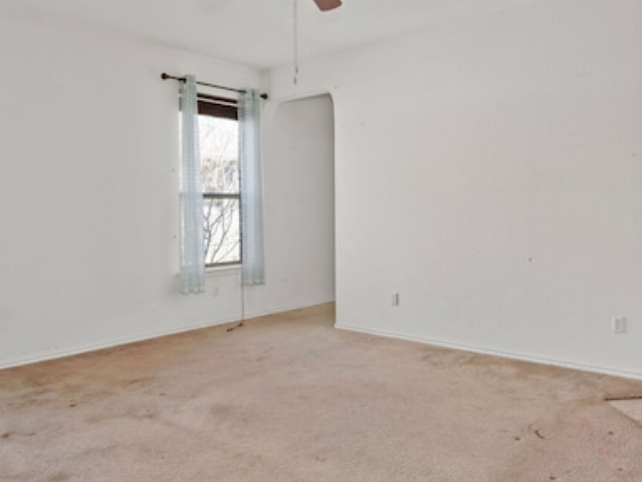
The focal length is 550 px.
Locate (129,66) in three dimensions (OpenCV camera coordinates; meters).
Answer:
(-1.64, -1.52, 4.83)

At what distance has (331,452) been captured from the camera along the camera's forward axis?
2661 millimetres

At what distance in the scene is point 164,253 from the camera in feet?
16.9

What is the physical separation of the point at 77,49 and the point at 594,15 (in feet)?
12.9

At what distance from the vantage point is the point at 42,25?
432 centimetres

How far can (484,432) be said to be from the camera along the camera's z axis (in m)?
2.81

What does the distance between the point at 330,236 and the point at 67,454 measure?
4.28 metres

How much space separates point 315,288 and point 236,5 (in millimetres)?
3510

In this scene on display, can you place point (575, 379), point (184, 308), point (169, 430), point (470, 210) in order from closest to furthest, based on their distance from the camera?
1. point (169, 430)
2. point (575, 379)
3. point (470, 210)
4. point (184, 308)

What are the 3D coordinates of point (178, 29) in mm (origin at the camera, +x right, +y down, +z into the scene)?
(-1158, -1737, 4514)

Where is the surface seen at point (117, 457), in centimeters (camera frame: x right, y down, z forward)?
(-93, 100, 270)

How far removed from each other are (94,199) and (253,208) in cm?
152

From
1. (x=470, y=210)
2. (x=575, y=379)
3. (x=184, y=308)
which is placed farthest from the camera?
(x=184, y=308)

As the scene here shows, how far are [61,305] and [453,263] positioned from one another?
10.3 ft

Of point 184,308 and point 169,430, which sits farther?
point 184,308

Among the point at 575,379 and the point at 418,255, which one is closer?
the point at 575,379

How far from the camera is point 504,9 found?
390 centimetres

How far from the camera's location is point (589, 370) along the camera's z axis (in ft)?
12.2

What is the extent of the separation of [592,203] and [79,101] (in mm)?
4016

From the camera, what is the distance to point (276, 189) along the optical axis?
6048 millimetres

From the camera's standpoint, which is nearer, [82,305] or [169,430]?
[169,430]

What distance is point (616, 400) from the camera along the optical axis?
10.3 ft

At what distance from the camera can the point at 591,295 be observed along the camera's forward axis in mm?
3695
